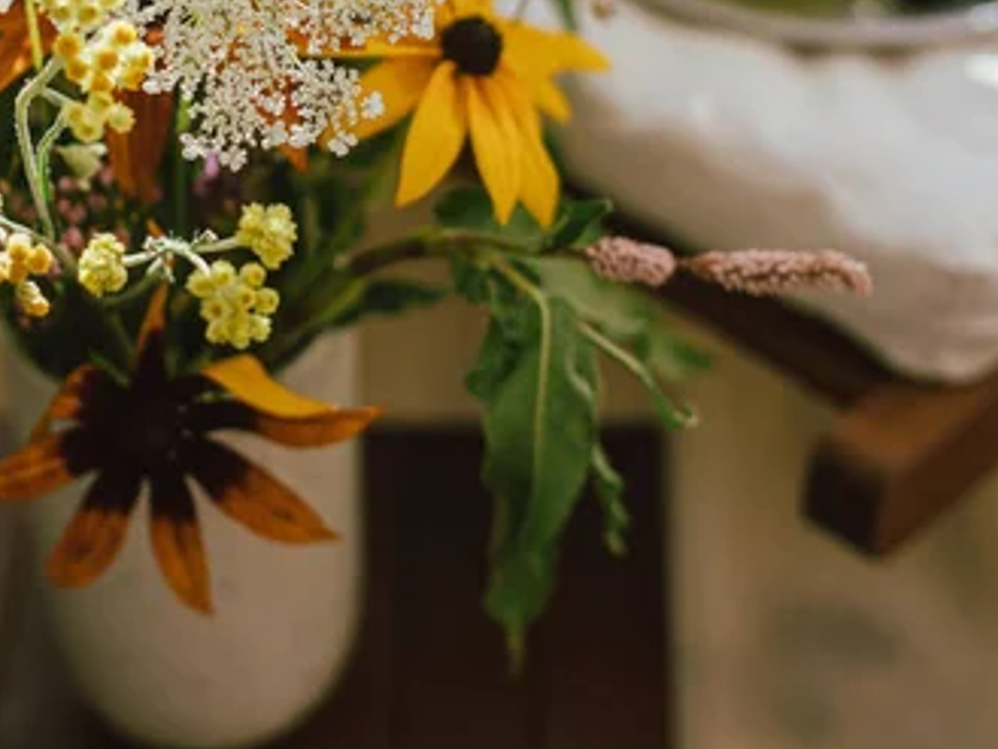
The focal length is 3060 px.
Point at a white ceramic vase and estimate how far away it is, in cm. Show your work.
Location: (250, 595)
Edge pixels: (122, 732), (356, 338)
Span in the image = sqrt((356 - 122)**2 + (732 - 338)**2) = 458 px
Real span ~ 13.9 cm
Distance = focal length * real span / span in the image = 3060 * 13.9 / 458 = 92.9 cm
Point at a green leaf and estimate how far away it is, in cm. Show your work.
Location: (532, 441)
Edge pixels: (520, 650), (538, 286)
Span in the image = sqrt((538 - 520)**2 + (650 - 286)**2) = 364 px
Real span ~ 9.0 cm
Distance = focal length * real span / span in the image = 3060 * 9.0 / 364 = 75.7 cm
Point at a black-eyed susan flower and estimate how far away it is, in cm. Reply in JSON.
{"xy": [165, 462], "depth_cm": 80.3}
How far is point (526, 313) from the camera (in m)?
0.767
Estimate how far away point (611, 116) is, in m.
1.137
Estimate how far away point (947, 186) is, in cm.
111.6
